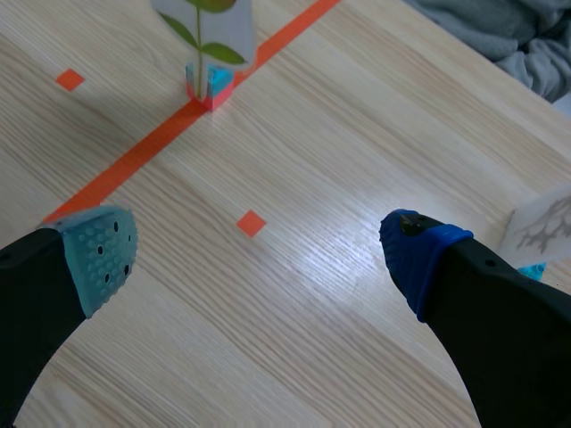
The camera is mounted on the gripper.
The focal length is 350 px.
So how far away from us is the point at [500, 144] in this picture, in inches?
16.2 inches.
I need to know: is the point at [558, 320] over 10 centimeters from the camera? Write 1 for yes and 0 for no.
0
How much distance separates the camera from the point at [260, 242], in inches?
11.9 inches.
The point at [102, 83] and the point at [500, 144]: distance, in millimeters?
440 millimeters.
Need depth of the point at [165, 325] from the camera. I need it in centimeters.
26.1 centimeters.
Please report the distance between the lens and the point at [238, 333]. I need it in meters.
0.271 meters.
